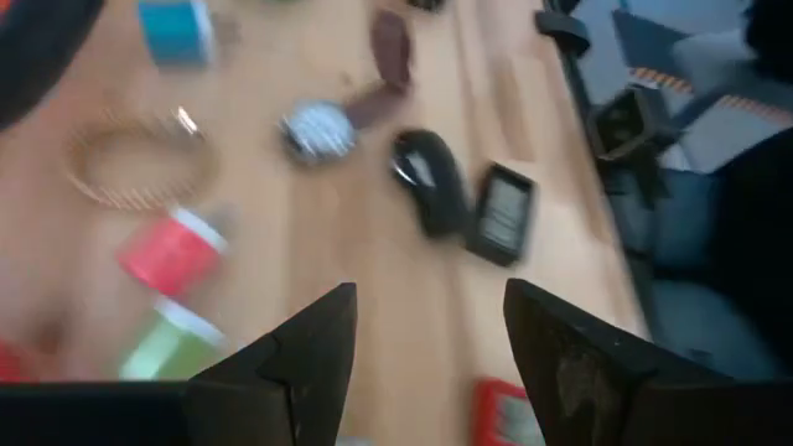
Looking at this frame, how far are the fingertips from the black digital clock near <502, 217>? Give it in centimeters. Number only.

15.5

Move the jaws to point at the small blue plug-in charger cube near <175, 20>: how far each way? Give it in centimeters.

left by 13.3; up by 8.7

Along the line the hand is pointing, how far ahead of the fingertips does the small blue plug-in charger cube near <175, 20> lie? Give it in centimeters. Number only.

14.6

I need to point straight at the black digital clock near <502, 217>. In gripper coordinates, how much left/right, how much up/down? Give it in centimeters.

right by 5.4; down by 2.5

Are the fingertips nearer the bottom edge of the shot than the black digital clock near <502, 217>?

yes

